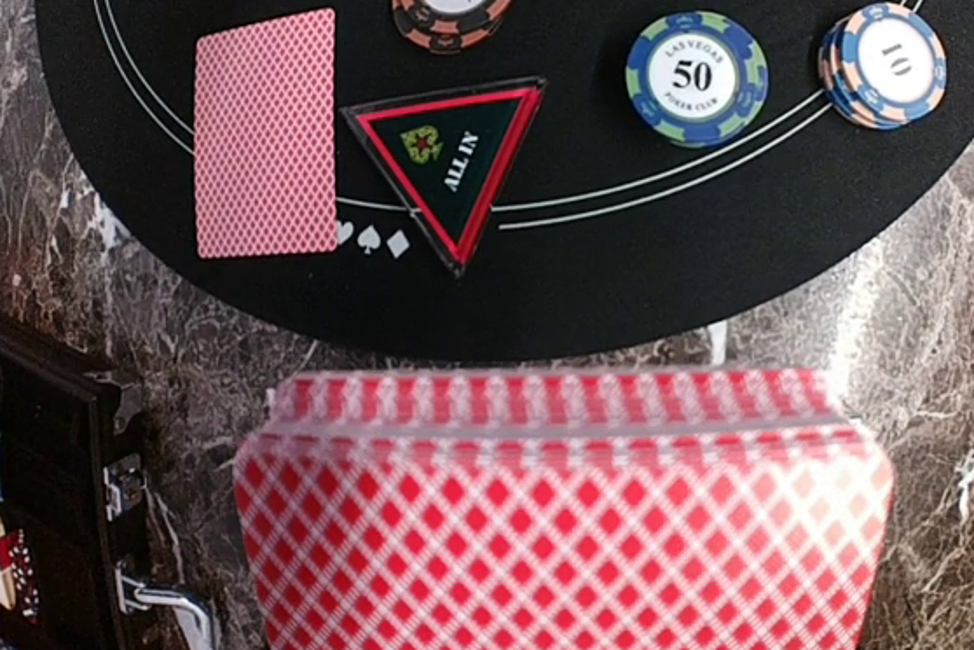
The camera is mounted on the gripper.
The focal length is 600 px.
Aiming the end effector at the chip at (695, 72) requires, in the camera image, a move up.
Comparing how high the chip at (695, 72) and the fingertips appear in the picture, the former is higher.
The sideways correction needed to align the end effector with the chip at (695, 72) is 4.1 centimetres to the right.
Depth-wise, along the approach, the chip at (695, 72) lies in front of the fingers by 11.3 centimetres.
